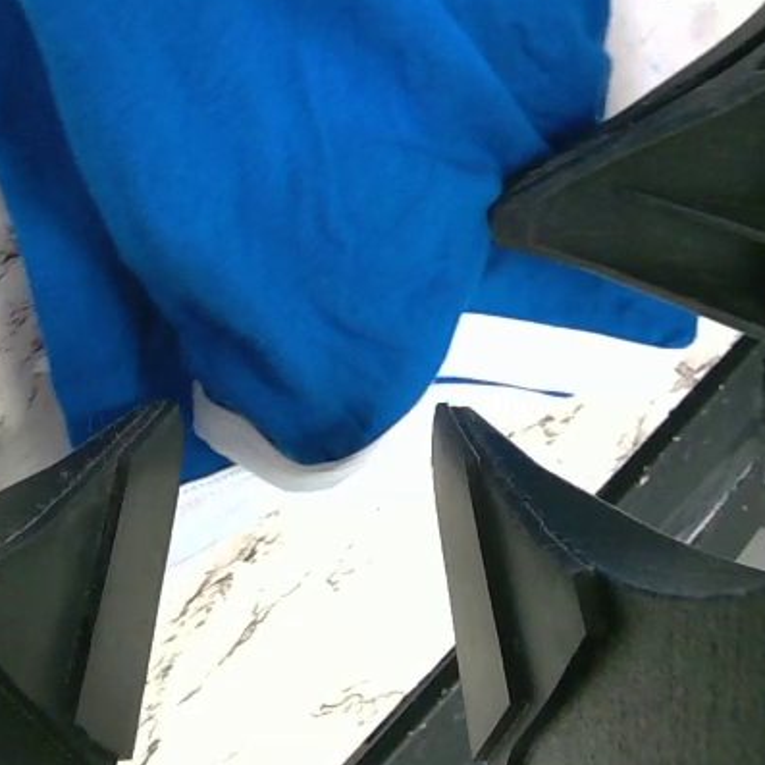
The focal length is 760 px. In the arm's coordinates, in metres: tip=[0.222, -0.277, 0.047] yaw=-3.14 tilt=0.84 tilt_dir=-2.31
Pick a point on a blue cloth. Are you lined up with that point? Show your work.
Blue cloth: at (263, 78)
Going straight down, the gripper lands at: (290, 414)
Error right in the picture ≈ 0.002 m
Error up in the picture ≈ 0.065 m
Picture right, in the arm's axes = (cos(yaw), sin(yaw)) = (cos(-3.14), sin(-3.14)) = (-1.000, -0.002)
Picture up, in the arm's axes = (-sin(yaw), cos(yaw)) = (0.002, -1.000)
Move = error right × picture right + error up × picture up = 0.002 × (-1.000, -0.002) + 0.065 × (0.002, -1.000) = (-0.002, -0.065) m
Goal = tip + move = (0.222, -0.277) + (-0.002, -0.065) = (0.220, -0.342) m
Length of the move = √((-0.002)² + (-0.065)²) = 0.065 m
Lined up (within 0.02 m)? 0.065 ≥ 0.02, so no
